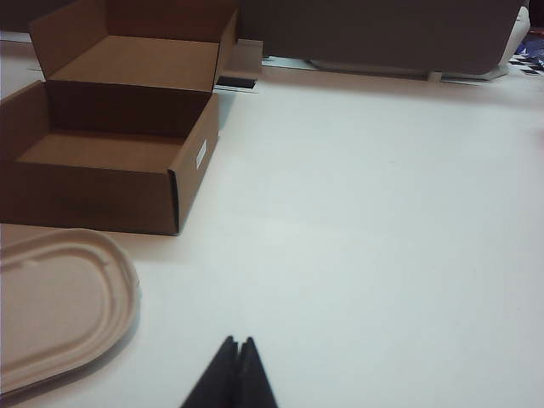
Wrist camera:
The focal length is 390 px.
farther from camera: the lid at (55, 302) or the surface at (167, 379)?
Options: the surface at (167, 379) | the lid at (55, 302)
the lid at (55, 302)
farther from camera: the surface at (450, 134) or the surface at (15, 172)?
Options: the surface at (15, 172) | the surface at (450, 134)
the surface at (450, 134)
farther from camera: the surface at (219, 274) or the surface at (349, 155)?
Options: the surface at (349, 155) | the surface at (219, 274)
the surface at (349, 155)
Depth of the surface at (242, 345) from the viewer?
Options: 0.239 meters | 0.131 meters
0.239 meters
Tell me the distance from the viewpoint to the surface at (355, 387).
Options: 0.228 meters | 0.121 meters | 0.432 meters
0.228 meters
